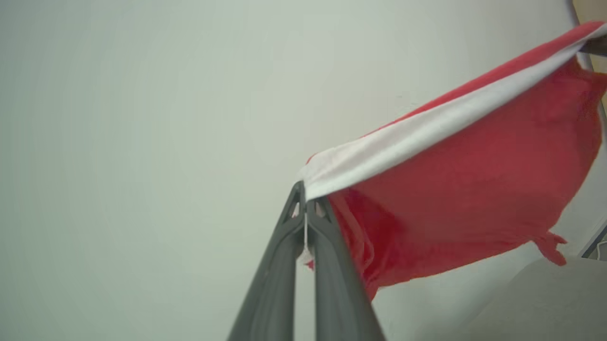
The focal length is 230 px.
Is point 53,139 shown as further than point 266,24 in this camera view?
No

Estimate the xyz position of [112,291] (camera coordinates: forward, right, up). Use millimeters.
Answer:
(375, -316, -213)

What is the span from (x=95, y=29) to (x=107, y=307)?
0.48 metres

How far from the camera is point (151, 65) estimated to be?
0.42 m

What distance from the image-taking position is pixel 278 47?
477mm

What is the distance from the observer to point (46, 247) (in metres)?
0.35

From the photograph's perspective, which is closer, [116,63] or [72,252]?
[72,252]

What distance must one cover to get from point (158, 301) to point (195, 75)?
407 millimetres

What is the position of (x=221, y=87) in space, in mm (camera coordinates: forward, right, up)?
(447, -156, 147)

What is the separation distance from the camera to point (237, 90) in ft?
1.49

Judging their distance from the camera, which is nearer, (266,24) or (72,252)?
(72,252)

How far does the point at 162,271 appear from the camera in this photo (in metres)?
0.40

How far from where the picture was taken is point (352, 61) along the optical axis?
52.6 cm

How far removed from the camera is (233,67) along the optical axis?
0.46 m

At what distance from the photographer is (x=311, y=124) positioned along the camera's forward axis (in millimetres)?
494

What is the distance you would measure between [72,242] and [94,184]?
3.89 inches

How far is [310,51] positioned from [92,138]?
436 millimetres

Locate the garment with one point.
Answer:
(474,190)
